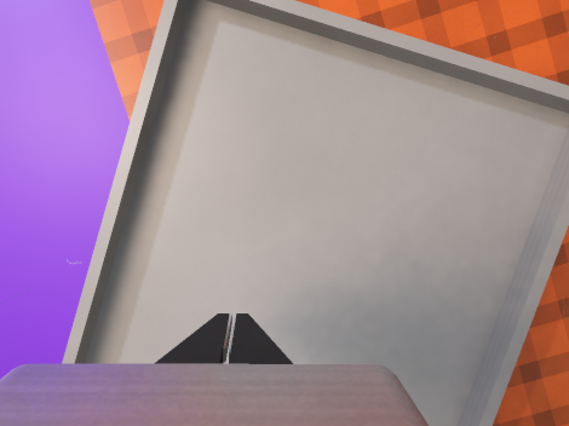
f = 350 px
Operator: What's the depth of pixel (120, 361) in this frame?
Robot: 162 mm
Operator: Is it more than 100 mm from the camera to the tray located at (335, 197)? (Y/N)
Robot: Y
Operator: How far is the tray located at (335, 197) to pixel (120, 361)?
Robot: 127 mm
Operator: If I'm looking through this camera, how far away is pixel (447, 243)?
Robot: 165 mm
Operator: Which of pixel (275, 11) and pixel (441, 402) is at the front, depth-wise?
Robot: Pixel (275, 11)
